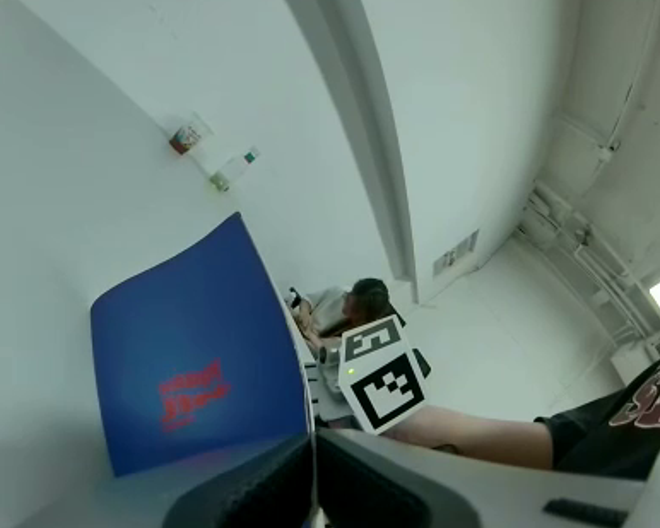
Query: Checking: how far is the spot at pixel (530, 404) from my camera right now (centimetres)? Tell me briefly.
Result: The spot at pixel (530, 404) lies at roughly 224.1 centimetres from the camera.
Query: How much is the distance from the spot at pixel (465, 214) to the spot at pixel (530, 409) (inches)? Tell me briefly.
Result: Between the spot at pixel (465, 214) and the spot at pixel (530, 409), the distance is 89.3 inches.
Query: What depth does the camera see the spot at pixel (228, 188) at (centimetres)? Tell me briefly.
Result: Along the camera's viewing axis, the spot at pixel (228, 188) is 101.7 centimetres out.
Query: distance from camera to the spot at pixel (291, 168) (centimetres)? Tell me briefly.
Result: The depth of the spot at pixel (291, 168) is 112.1 centimetres.
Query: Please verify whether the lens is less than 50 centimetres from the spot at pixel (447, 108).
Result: No
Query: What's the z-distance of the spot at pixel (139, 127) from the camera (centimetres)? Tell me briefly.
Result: The spot at pixel (139, 127) appears at a camera distance of 53.9 centimetres.
